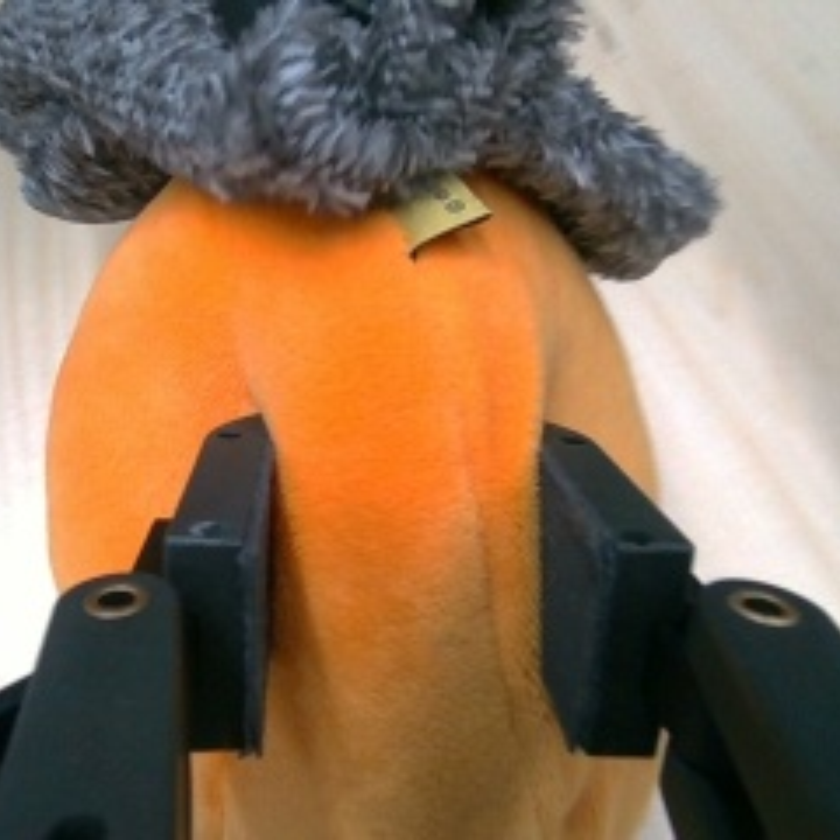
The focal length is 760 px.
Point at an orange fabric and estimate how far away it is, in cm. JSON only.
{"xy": [397, 474], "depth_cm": 8.7}
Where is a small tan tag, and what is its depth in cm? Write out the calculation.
Pixel: (442, 215)
Edge pixels: (403, 231), (474, 192)
Apparent size = √((474 − 403)² + (231 − 192)²) = 81 px
Physical size ≈ 1.0 cm
Depth = focal length × physical size ÷ apparent size = 760 × 1.0 ÷ 81 = 9.4 cm
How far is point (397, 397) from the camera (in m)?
0.089
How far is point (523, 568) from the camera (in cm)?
8.9
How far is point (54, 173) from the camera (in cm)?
14.2
